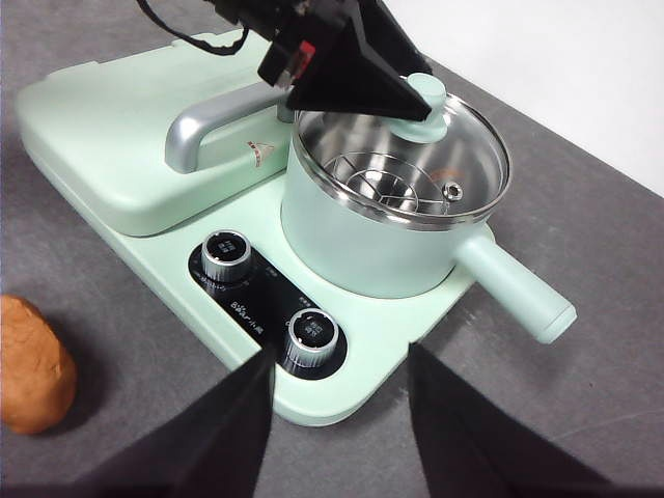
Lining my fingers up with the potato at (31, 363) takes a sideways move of seven inches to the left.
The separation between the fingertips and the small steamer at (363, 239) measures seven inches.
